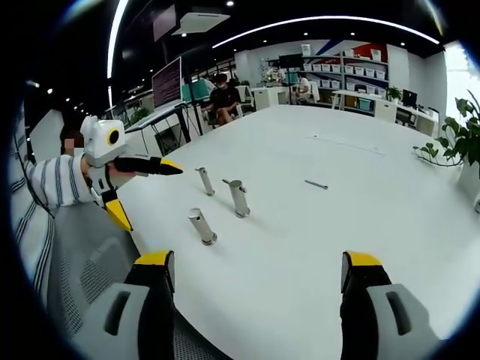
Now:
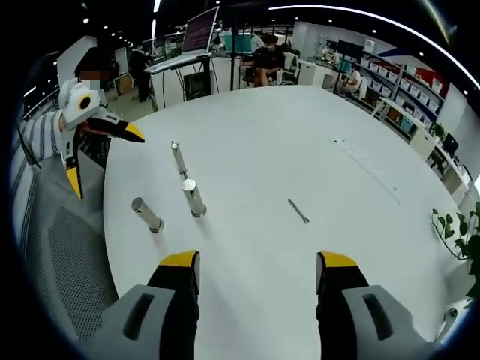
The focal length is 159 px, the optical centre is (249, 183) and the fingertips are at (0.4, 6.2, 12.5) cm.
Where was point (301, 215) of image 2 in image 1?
[320, 186]
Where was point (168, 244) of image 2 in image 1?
[229, 249]
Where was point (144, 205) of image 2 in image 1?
[200, 213]
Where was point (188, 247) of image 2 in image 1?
[248, 243]
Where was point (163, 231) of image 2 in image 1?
[216, 241]
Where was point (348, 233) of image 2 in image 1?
[358, 184]
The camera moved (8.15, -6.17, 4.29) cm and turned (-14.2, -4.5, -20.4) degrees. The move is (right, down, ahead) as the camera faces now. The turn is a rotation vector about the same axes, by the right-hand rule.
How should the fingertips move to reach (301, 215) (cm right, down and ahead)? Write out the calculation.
Same point in image 1: (320, 186)
Lens distortion: small
With the camera's turn undone = (320, 186) rotated by (14.2, 4.5, 20.4) degrees = (337, 175)
Disparity in y = 175 − 215 = -40 px
Pixels from centre = 175 − 183 = -8 px
Depth = (focal length × move down − pixels from centre × move ahead) / disparity = (159 × (-6.17) − (-8) × 4.29) / (-40) = (-981.03 − (-34.32)) / (-40) = -946.71 / (-40) = 23.7 cm
Right of the camera ≈ 8.1 cm
Down from the camera ≈ 5.0 cm
From the fingertips = (right, down, depth) − fingertips = (8.1, 5.0, 23.7) − (0.4, 6.2, 12.5) = (7.7, -1.2, 11.2) cm
Between the fingers? no
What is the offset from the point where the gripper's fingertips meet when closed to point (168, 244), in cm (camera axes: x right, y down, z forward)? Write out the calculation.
Same point in image 1: (229, 249)
Lens distortion: too large to triangulate
Depth ≈ 19.3 cm
Right of the camera ≈ -11.5 cm
Down from the camera ≈ 8.7 cm
From the fingertips = (right, down, depth) − fingertips = (-11.5, 8.7, 19.3) − (0.4, 6.2, 12.5) = (-11.9, 2.5, 6.8) cm
Between the fingers? no
